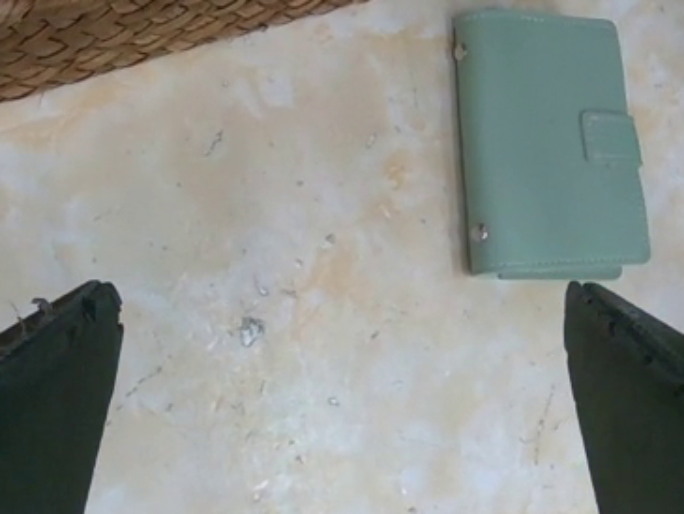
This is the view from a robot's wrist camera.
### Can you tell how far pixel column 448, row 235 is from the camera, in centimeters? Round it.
Its depth is about 32 cm.

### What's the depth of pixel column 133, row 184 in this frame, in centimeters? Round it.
Its depth is about 26 cm.

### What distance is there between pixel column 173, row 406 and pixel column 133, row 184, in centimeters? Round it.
7 cm

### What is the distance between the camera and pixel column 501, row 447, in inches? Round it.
Around 13 in.

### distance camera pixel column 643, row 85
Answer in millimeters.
I'd estimate 378 mm.

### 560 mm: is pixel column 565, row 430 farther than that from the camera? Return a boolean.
false

